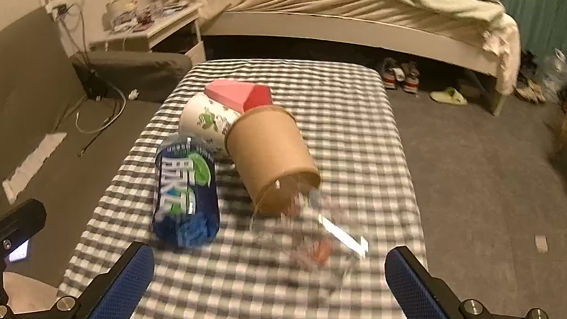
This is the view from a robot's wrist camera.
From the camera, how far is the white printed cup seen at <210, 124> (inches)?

Maybe 12.8 in.

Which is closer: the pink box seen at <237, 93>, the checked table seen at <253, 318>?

Looks like the checked table.

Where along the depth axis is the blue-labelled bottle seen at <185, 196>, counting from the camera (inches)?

The blue-labelled bottle seen at <185, 196> sits about 9.4 in away.

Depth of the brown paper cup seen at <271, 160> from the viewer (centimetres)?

It's about 25.5 cm away.

